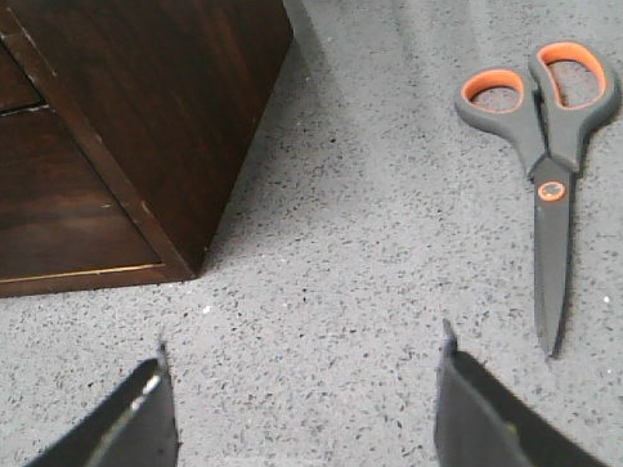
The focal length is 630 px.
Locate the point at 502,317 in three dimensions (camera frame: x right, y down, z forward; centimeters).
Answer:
(7.6, 3.3, 25.4)

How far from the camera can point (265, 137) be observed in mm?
408

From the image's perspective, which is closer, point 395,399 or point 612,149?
point 395,399

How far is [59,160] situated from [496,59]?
0.257m

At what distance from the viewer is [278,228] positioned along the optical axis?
1.114 feet

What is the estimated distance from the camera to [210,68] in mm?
358

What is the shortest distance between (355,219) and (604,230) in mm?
115

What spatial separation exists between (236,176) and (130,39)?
11.6cm

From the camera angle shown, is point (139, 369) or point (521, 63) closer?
point (139, 369)

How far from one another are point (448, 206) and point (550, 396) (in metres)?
0.111

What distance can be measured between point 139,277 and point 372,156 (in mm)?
145

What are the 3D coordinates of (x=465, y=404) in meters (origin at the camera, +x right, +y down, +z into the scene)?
(0.023, 0.026, 0.096)

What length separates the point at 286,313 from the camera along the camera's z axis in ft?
0.965

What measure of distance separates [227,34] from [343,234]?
0.503 feet

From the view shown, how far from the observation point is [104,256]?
12.96 inches

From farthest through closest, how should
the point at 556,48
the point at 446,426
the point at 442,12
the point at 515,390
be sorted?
the point at 442,12 > the point at 556,48 > the point at 515,390 > the point at 446,426

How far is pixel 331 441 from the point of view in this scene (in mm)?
240

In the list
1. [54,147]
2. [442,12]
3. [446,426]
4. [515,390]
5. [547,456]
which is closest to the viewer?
[547,456]

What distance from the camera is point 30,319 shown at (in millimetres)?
353

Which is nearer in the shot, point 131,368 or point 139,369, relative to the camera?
point 139,369

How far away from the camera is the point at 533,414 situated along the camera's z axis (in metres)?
0.091

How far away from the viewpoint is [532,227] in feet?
0.925

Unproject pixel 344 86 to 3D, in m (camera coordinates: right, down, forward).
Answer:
(0.022, -0.098, 0.421)
